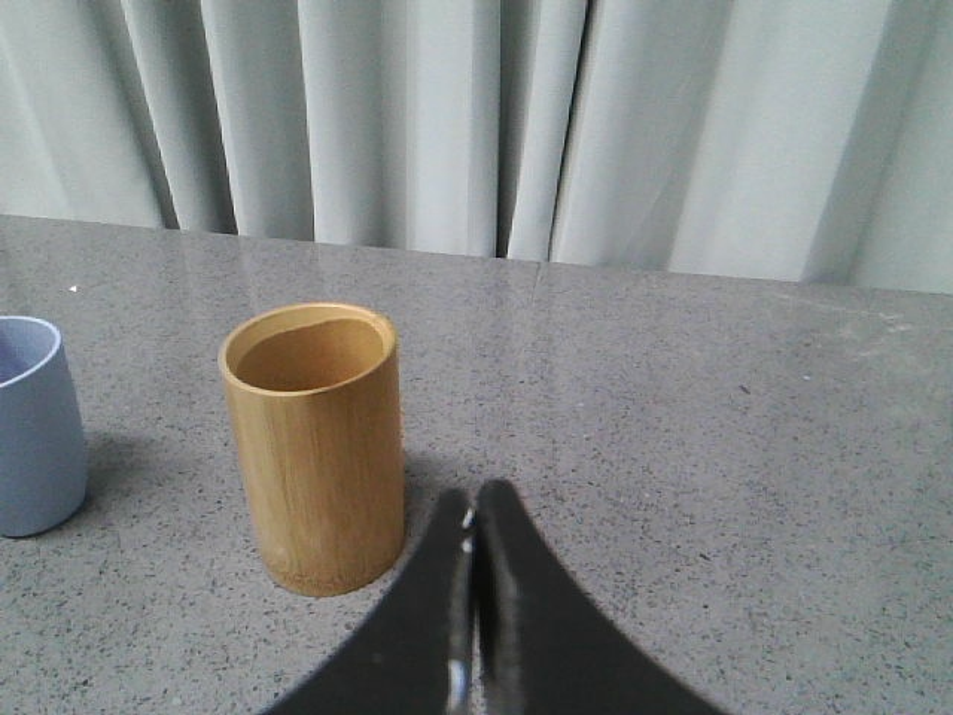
Test: the cup at column 308, row 368 width greater than 10cm? Reply YES or NO. NO
What is the real-world size of the cup at column 308, row 368 at its longest? approx. 14.6cm
